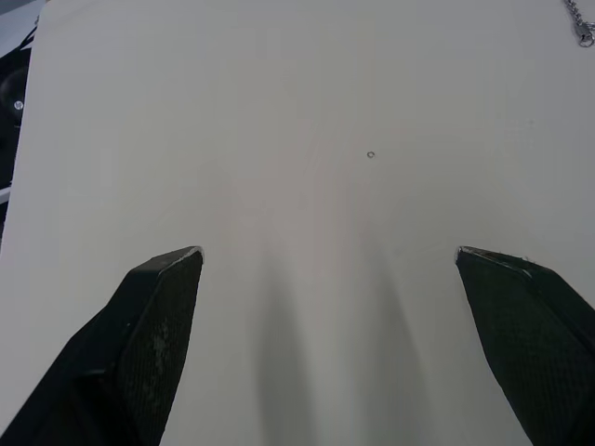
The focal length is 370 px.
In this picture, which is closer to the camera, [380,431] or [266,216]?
[380,431]

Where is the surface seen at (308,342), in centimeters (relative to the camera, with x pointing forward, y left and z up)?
(14.3, -0.4, -4.7)

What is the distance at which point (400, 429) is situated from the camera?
124 millimetres

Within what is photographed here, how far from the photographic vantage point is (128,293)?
0.067 m

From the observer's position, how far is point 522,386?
71mm

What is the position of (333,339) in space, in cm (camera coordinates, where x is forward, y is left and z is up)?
(14.1, -1.4, -4.5)

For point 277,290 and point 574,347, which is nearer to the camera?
point 574,347

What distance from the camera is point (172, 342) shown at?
75 mm

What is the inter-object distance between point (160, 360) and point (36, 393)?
0.020m

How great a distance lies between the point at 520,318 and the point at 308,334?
3.41 inches

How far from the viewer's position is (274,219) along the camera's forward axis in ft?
0.552

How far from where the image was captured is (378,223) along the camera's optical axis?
0.154 meters

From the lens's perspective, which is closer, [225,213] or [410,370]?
[410,370]

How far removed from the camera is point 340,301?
14.6 cm

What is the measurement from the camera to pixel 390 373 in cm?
13.1

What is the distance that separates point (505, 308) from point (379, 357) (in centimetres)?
6.7

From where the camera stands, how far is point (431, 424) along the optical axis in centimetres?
12.0

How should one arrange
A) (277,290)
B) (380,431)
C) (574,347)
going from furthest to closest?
(277,290), (380,431), (574,347)

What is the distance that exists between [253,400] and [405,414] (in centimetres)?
5.6

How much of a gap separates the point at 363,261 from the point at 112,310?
0.341 feet

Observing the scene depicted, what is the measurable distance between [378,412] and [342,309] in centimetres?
3.8

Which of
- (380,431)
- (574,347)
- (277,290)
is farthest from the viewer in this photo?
(277,290)

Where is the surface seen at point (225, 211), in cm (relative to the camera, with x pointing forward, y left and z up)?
(17.4, 3.4, 0.5)
